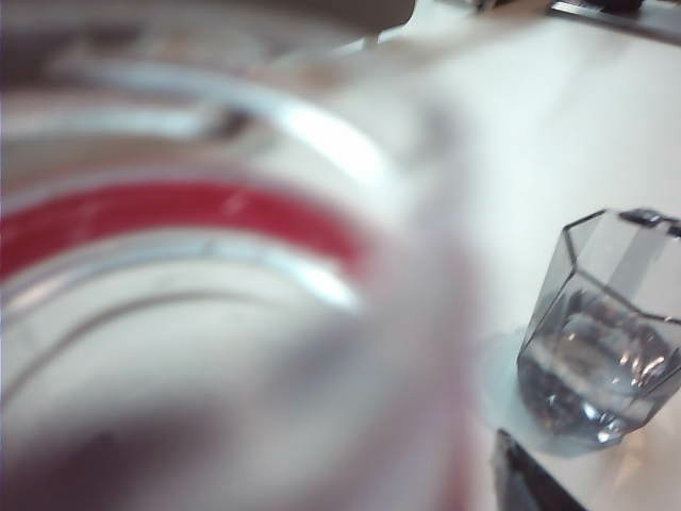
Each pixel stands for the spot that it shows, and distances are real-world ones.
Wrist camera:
Euclidean distance point 558,143 to point 101,87	48 cm
point 558,143 range from camera	54 cm
point 347,102 depth value	59 cm
distance between point 649,36 and point 563,79	39 cm
point 649,36 depth estimate	94 cm
farther from lens, point 194,176 or point 66,409	point 194,176
distance from point 194,176 to point 66,409	24 cm
